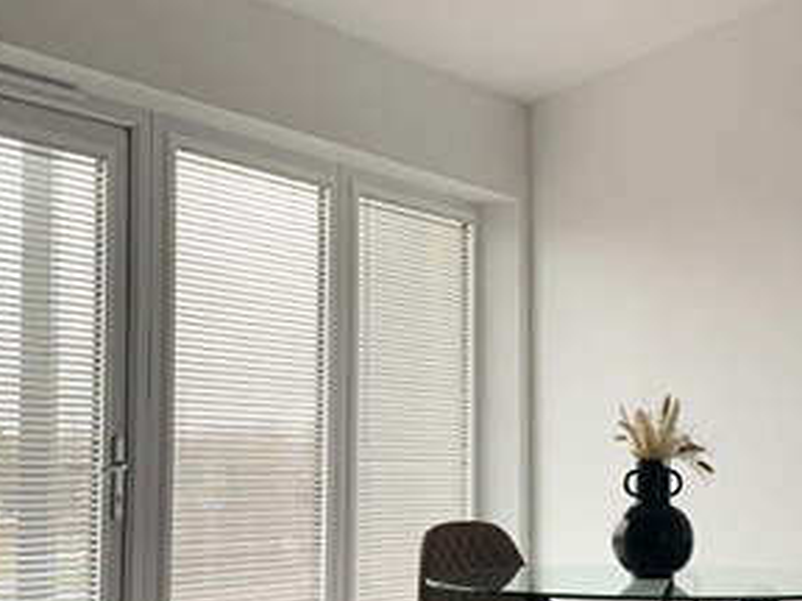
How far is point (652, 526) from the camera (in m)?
4.047
